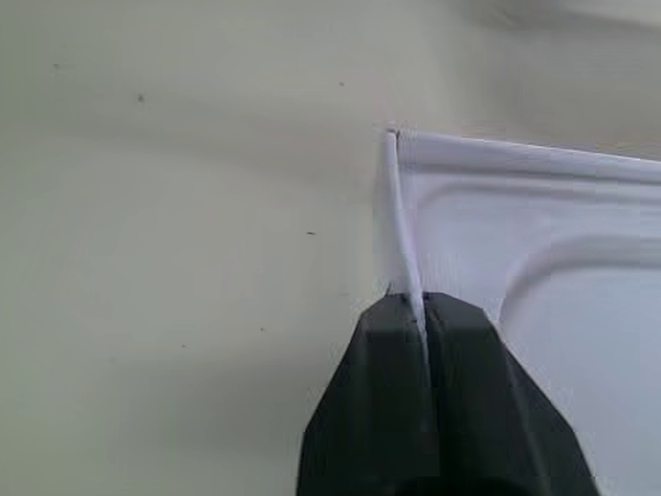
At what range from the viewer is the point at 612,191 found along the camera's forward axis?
0.119m

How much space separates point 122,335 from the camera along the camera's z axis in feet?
0.345

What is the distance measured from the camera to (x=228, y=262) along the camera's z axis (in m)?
0.116

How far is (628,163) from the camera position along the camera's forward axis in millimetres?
120

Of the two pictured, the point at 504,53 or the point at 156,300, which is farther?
the point at 504,53

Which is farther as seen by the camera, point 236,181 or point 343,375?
point 236,181

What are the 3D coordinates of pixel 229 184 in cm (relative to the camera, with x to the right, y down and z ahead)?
(-2.2, -1.4, 12.6)

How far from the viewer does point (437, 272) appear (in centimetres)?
10.7

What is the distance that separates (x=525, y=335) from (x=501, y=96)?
70 millimetres

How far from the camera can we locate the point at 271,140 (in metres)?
0.131

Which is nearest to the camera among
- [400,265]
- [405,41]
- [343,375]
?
[343,375]

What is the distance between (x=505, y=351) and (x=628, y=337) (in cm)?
5.2

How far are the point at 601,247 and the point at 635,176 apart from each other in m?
0.020

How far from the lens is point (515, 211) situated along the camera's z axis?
0.114 metres

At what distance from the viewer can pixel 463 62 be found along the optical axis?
156 mm

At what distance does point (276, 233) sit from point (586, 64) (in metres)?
0.114

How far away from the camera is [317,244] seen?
115mm

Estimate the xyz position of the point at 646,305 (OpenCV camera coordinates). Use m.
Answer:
(0.067, 0.012, 0.112)

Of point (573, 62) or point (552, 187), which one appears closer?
point (552, 187)

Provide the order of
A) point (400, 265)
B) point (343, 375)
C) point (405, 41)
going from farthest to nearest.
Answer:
point (405, 41) → point (400, 265) → point (343, 375)

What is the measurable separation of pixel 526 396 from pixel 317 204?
6.6cm

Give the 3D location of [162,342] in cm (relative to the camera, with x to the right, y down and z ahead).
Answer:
(-3.2, 1.8, 10.5)

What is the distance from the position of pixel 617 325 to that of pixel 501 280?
0.088 ft
